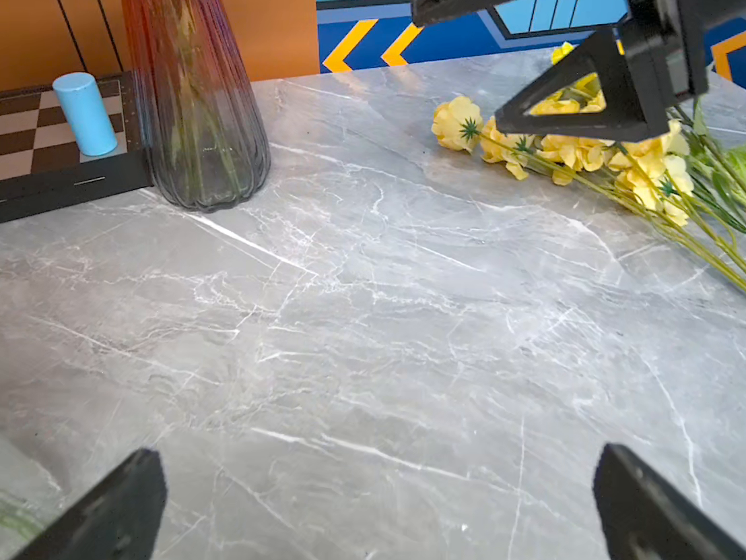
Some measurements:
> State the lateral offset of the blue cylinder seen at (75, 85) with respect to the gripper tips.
left 23.9 centimetres
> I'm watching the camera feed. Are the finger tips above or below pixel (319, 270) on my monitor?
below
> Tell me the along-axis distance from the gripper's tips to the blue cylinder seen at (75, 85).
around 29.5 centimetres
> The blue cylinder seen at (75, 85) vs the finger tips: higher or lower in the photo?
higher
